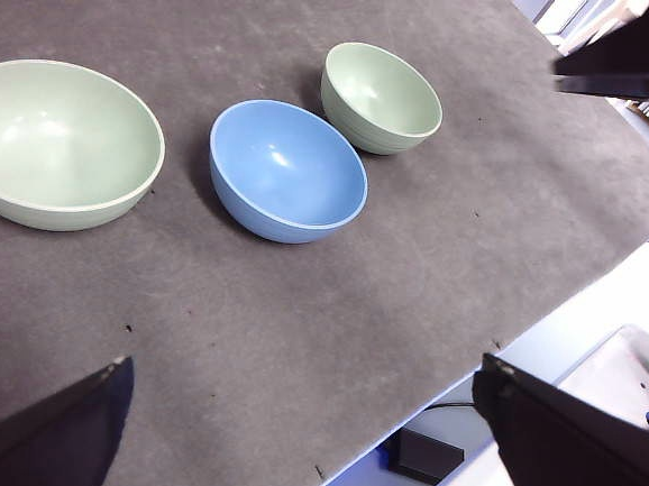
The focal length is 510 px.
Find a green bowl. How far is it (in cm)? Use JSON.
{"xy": [380, 101], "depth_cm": 60.1}
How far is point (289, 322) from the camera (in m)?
0.399
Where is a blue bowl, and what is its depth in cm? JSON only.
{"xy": [288, 174], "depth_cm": 47.3}
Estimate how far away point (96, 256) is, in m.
0.367
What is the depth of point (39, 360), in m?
0.313
